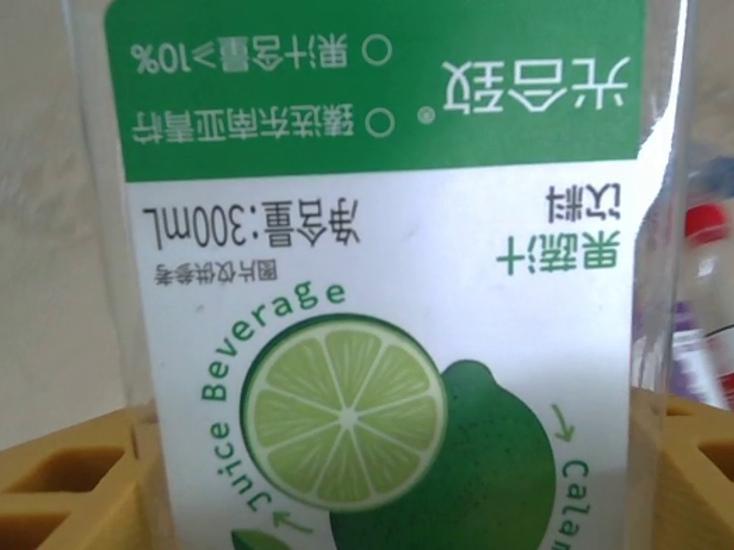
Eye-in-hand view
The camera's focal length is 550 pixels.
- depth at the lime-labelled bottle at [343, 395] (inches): 2
